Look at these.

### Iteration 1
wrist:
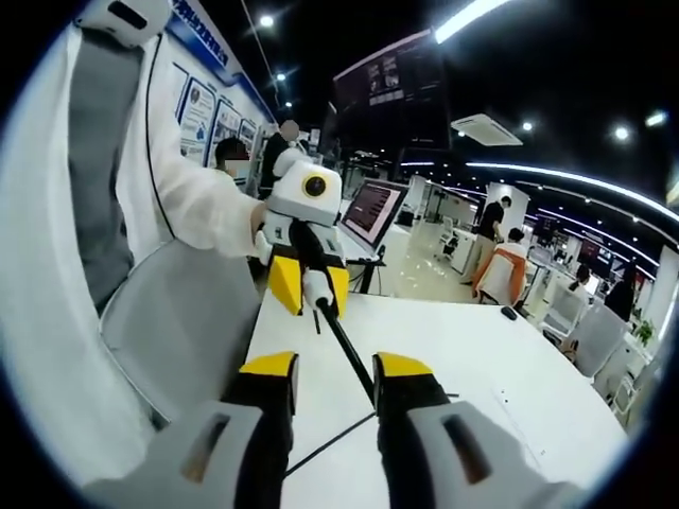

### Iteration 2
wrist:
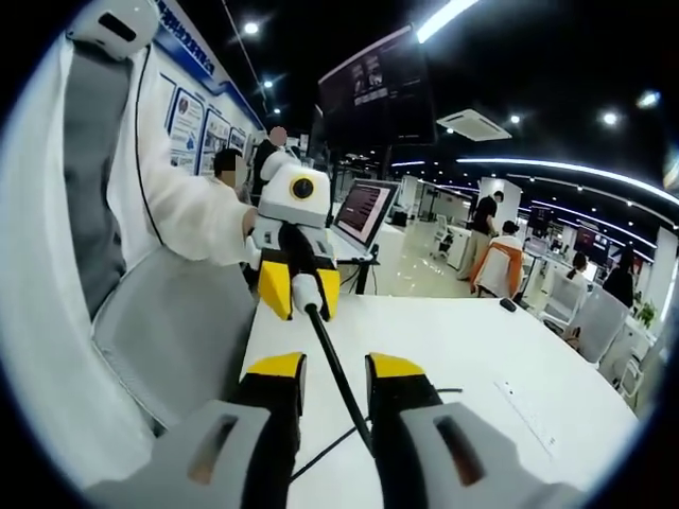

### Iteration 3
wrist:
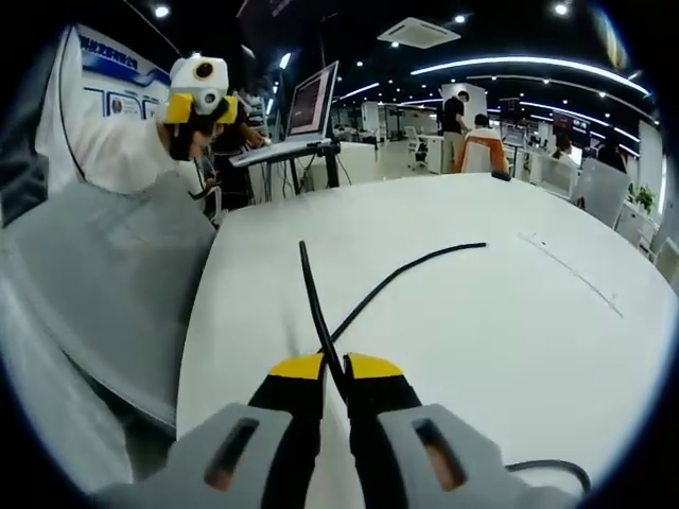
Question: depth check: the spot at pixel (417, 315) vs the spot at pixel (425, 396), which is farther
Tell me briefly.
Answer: The spot at pixel (417, 315), it's more distant.

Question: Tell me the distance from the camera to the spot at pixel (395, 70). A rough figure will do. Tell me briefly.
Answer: Around 400 cm.

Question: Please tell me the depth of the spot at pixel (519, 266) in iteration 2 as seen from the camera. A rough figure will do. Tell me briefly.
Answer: Around 198 cm.

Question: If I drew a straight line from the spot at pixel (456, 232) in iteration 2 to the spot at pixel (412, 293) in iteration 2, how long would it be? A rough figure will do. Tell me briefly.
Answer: Close to 208 cm.

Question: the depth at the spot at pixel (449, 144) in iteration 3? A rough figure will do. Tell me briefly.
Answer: It's about 300 cm away.

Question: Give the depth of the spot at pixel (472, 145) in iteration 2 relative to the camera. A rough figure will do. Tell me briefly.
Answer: Roughly 393 cm from the viewpoint.

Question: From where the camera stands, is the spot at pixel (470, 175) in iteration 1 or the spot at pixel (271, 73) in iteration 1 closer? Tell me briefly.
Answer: I'd say the spot at pixel (271, 73) in iteration 1.

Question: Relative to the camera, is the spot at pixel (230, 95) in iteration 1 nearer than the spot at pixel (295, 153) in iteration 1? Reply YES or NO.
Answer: NO

